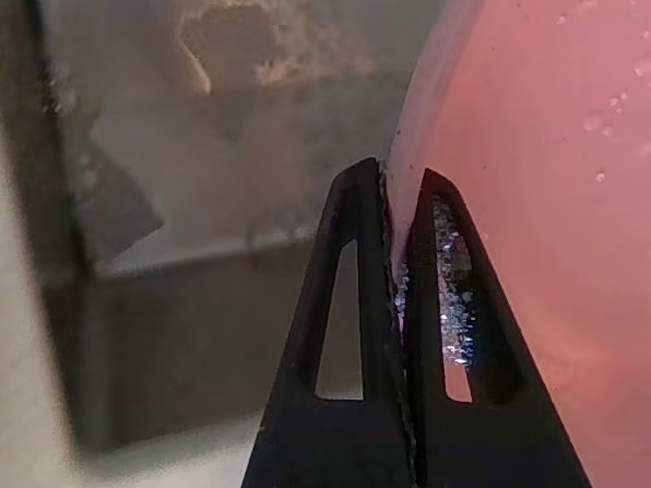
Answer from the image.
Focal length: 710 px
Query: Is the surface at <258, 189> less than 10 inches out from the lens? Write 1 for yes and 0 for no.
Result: 0
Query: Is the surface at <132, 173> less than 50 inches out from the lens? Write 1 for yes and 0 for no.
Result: 1
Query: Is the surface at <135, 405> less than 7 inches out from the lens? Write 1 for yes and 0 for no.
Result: 0
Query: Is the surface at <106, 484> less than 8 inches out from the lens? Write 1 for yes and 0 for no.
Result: 0
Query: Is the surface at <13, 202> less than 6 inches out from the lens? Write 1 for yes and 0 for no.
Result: 0
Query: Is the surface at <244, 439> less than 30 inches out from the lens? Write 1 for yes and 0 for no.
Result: 1
